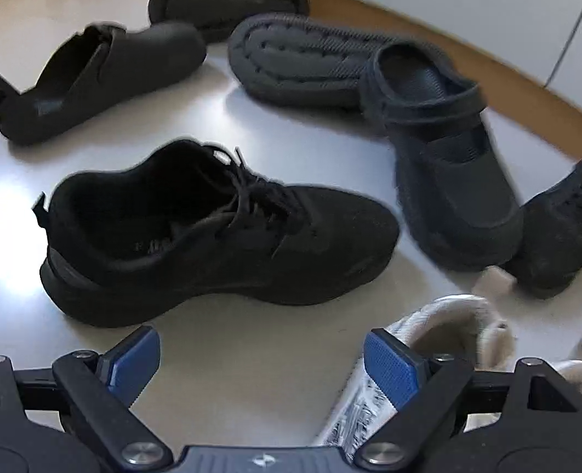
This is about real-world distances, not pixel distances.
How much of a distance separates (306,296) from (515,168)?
1.324 feet

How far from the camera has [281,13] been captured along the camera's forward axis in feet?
1.938

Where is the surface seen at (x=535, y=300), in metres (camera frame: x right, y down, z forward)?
(0.265, 0.068, 0.376)

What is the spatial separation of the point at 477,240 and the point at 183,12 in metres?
0.515

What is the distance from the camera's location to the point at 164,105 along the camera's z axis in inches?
18.56

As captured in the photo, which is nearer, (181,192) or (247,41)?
(181,192)

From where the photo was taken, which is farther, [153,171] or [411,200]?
[411,200]

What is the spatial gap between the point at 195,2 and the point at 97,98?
240mm

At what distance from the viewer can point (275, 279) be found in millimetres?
288

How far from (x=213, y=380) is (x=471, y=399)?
0.230 metres

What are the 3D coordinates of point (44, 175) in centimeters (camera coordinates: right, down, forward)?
(-26.4, -6.7, 37.2)

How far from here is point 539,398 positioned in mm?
75

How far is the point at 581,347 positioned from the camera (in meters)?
0.212

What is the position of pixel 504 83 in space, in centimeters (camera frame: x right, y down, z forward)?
(35.4, -25.0, 56.3)

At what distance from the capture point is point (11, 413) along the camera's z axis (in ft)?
0.186

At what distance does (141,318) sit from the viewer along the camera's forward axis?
28.9cm

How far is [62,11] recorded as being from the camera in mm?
647

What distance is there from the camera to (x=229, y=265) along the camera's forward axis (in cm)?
25.2

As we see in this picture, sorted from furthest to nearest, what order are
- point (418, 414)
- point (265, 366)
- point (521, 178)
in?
point (521, 178)
point (265, 366)
point (418, 414)

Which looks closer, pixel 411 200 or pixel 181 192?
pixel 181 192

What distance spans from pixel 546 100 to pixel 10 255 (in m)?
0.757

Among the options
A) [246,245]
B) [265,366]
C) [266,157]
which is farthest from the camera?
[266,157]

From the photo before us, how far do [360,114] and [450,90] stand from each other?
169 mm
